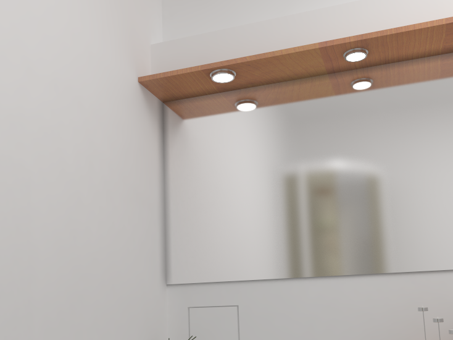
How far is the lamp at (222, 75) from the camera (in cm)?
237.8
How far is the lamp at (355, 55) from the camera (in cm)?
222.2
